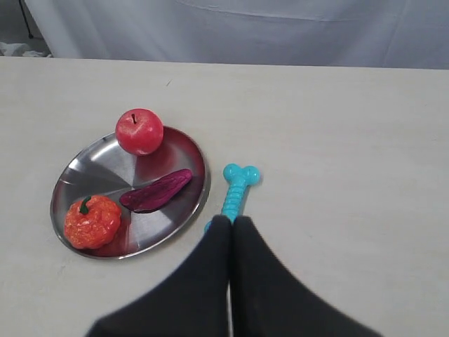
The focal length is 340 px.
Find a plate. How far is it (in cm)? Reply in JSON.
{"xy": [103, 168], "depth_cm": 61.9}
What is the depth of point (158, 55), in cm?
125.3
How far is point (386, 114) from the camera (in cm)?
61.0
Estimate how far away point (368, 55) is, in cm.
110.0
